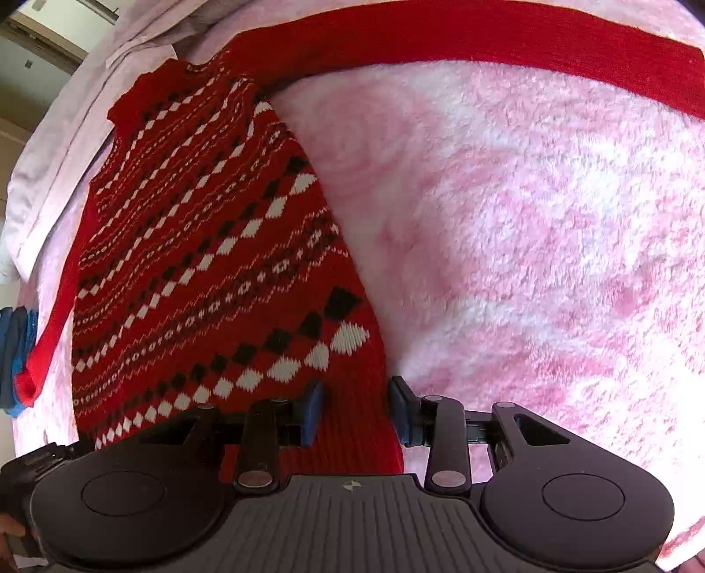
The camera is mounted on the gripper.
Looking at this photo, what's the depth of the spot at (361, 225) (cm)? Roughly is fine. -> It's roughly 20 cm from the lens.
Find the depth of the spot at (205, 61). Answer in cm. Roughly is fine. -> Close to 39 cm.
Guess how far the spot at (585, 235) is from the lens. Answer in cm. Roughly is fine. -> Its depth is about 14 cm.
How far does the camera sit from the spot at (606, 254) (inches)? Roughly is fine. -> Its depth is about 5 in.
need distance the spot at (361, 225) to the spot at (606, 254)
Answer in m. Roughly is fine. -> Just about 0.15 m.
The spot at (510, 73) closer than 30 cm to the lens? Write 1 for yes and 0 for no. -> 1
